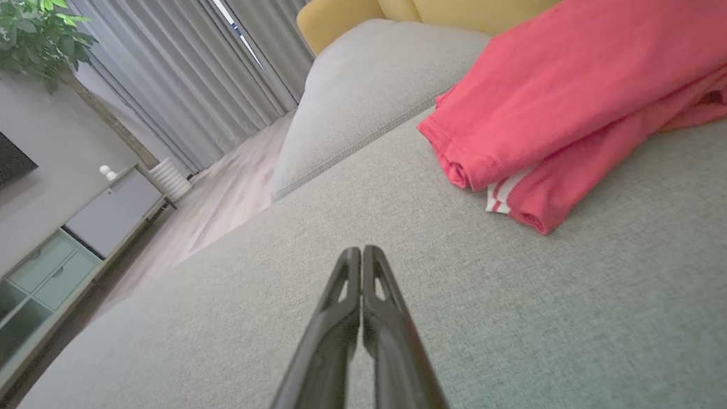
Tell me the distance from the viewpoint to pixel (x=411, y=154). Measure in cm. Approx. 34.2 centimeters
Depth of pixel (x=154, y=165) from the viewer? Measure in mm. Approx. 3153 millimeters
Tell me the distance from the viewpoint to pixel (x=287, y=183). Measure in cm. Approx. 66.1 centimeters
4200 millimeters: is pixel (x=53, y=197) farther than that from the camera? No
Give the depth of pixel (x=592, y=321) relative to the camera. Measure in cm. Approx. 14.5 centimeters
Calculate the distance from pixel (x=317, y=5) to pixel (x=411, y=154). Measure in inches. Approx. 100.6 inches
